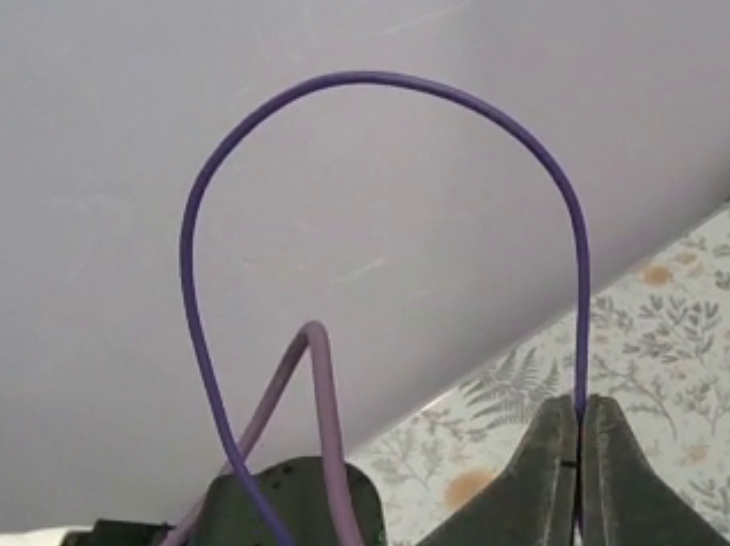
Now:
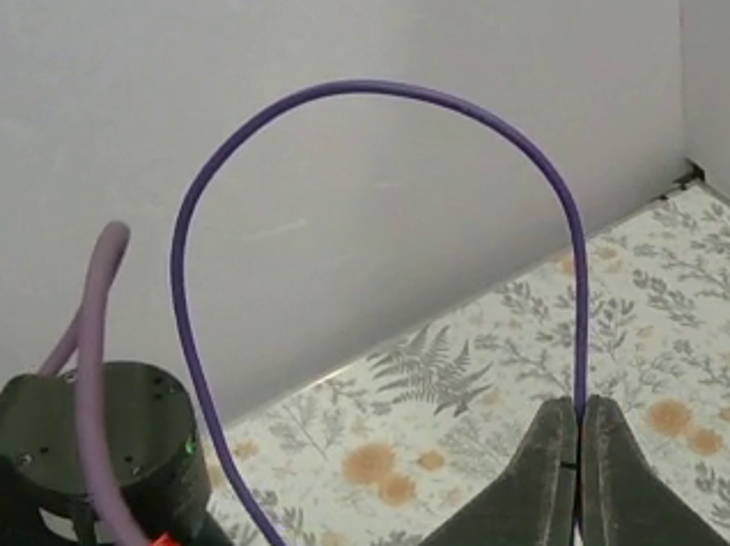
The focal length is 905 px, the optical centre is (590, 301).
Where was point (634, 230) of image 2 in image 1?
[712, 232]
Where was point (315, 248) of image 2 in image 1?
[398, 285]
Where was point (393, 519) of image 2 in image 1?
hidden
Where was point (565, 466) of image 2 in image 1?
on the gripper
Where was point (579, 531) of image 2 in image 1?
on the gripper
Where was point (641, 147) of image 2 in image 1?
[711, 148]
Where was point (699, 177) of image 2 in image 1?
out of view
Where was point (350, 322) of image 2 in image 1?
[440, 353]
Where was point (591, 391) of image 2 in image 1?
[682, 398]
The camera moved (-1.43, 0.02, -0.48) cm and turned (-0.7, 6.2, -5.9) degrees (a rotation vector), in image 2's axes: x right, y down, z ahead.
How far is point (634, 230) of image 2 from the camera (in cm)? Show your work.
In image 1: (712, 232)
Lens distortion: small
With the camera's turn undone = (712, 232) rotated by (0.7, -6.2, 5.9) degrees = (621, 229)
Parallax in x = 621 − 634 = -13 px
Pixels from centre = 621 − 590 = 31 px
Depth = (focal length × move right − pixels from centre × move ahead) ÷ parallax = (905 × (-1.43) − 31 × (-0.48)) ÷ (-13) = (-1294.15 − (-14.88)) ÷ (-13) = -1279.27 ÷ (-13) = 98.4 cm
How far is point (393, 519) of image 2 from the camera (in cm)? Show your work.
In image 1: hidden, so can't triangulate
Depth by eye ≈ 74.3 cm
